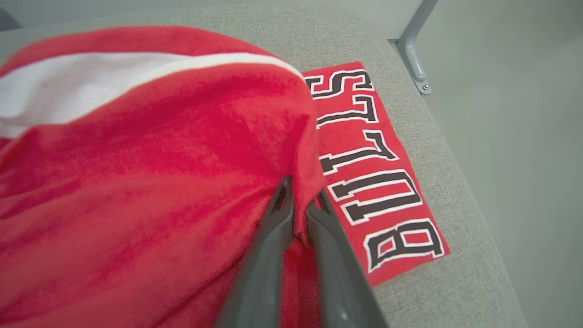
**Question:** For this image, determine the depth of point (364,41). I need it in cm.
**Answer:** Approximately 23.8 centimeters.

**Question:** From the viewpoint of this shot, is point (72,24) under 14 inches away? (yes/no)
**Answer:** Yes.

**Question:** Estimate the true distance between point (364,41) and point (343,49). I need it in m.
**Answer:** Approximately 0.031 meters.

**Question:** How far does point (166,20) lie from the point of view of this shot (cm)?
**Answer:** Approximately 21.6 centimeters.

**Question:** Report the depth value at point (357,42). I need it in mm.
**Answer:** Approximately 237 millimeters.

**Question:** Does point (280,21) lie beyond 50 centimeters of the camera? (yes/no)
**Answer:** No.

